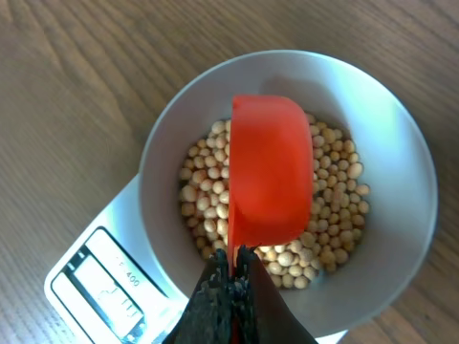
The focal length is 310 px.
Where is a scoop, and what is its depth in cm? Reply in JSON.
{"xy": [271, 144], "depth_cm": 10.7}
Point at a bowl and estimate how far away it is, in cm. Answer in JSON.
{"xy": [335, 91], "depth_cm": 14.2}
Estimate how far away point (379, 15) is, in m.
0.227
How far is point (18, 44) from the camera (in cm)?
26.4
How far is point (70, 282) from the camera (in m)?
0.197
